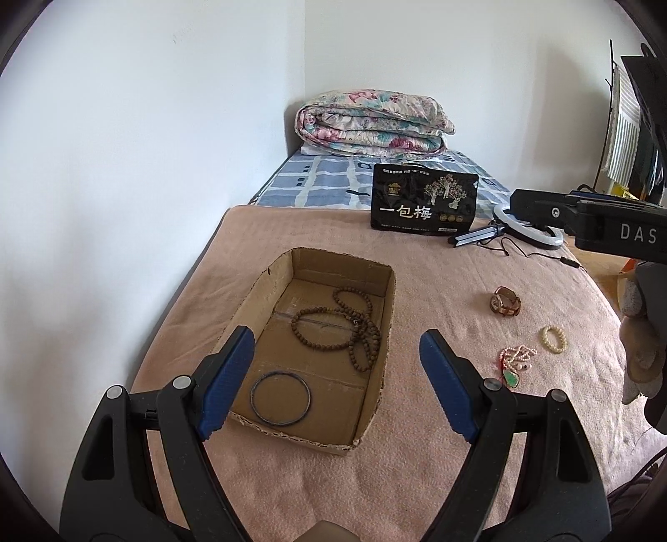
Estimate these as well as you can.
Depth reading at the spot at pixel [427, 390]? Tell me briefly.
10.7 in, roughly.

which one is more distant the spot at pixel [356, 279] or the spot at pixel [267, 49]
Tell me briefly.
The spot at pixel [267, 49].

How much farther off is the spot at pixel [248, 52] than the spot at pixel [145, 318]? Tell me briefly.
Looks like 8.5 in.

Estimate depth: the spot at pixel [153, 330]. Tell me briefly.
Around 13.0 in.

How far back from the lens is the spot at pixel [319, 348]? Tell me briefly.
Around 12.5 in.

